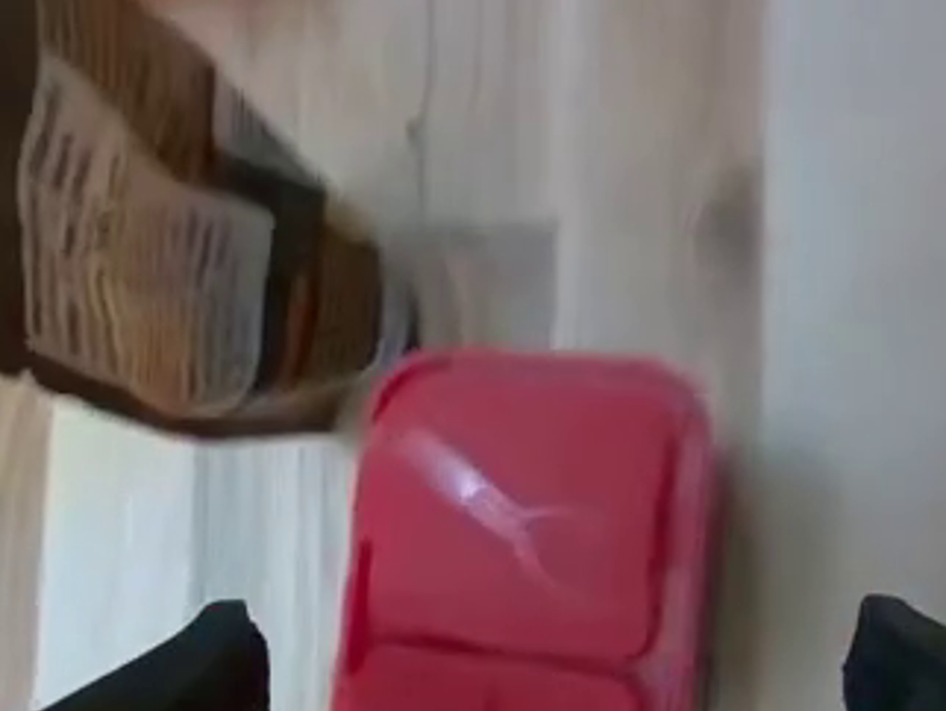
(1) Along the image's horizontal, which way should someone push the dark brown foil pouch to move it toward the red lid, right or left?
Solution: right
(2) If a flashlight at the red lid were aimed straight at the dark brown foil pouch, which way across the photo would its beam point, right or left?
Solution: left
